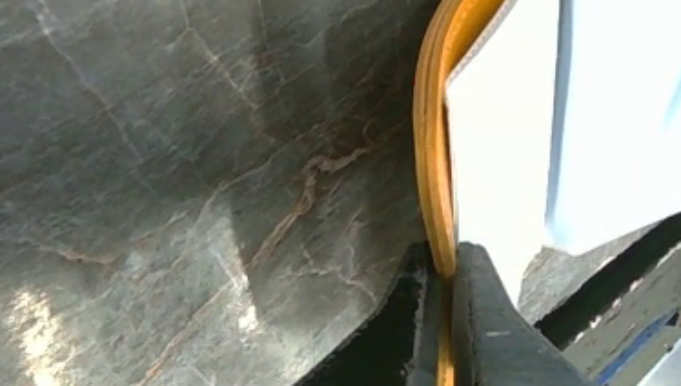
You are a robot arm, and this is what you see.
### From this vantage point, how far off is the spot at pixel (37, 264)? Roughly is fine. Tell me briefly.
The depth is 0.11m.

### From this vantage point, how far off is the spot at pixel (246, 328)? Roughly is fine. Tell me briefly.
The depth is 0.15m.

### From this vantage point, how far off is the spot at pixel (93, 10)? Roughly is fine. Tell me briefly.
The depth is 0.10m.

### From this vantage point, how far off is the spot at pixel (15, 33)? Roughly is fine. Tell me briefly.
The depth is 0.09m.

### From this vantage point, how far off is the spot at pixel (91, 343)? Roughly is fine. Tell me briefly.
The depth is 0.13m.

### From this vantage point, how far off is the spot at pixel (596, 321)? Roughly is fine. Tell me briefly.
The depth is 0.32m.

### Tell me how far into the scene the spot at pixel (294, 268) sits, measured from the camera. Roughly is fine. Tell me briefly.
Maybe 0.15m.

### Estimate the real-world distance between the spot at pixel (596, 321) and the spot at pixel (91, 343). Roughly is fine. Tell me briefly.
I get 0.24m.

